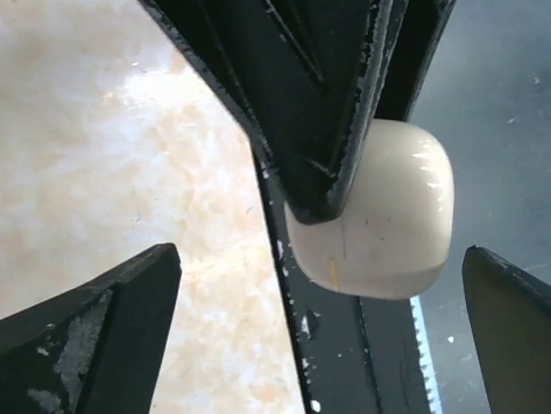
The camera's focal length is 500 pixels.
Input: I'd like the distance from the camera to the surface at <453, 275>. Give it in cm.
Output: 47.2
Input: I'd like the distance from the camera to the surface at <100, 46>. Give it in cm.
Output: 34.8
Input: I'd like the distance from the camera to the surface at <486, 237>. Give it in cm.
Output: 50.0
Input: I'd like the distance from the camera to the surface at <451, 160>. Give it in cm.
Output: 48.7
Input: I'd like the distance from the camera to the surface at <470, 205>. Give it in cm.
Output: 49.3
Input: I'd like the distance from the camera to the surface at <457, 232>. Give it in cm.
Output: 48.1
